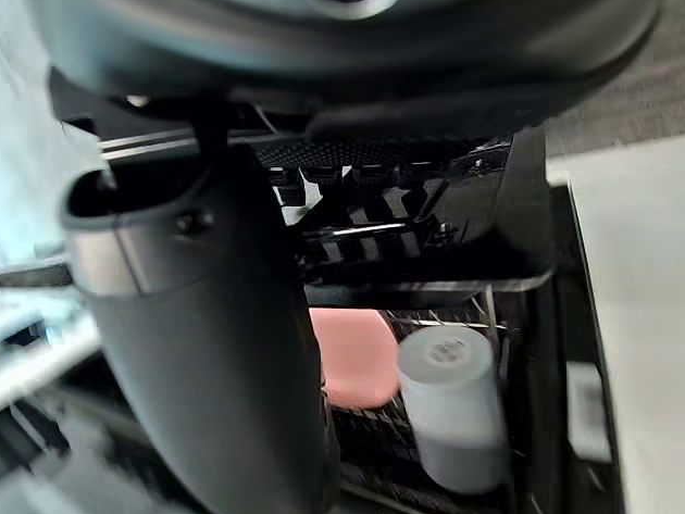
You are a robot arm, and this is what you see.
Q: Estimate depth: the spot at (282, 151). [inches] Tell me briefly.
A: Estimated at 2.9 inches.
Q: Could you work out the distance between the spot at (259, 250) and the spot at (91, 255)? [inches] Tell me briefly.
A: About 0.9 inches, straight-line.
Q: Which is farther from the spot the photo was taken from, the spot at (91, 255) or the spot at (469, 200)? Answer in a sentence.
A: The spot at (469, 200) is more distant.
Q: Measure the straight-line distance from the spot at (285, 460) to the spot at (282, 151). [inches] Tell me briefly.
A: Roughly 2.5 inches in a straight line.
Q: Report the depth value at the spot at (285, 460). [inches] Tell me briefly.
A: 2.5 inches from the camera.
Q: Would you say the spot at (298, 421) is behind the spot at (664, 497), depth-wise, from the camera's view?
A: nope
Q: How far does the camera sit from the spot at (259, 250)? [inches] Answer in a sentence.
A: The camera is 2.2 inches from the spot at (259, 250).
